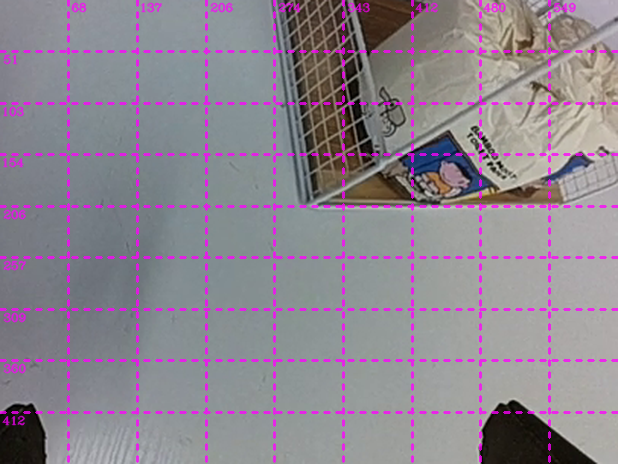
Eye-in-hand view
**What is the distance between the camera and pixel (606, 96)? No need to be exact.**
34 centimeters

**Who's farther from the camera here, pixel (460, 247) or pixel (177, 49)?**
pixel (460, 247)

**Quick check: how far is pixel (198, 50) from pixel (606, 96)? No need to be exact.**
30 centimeters

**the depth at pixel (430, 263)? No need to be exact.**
38 centimeters

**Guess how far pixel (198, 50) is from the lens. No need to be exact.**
32 centimeters

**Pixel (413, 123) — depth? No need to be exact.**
30 centimeters

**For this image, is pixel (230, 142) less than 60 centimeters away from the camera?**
yep

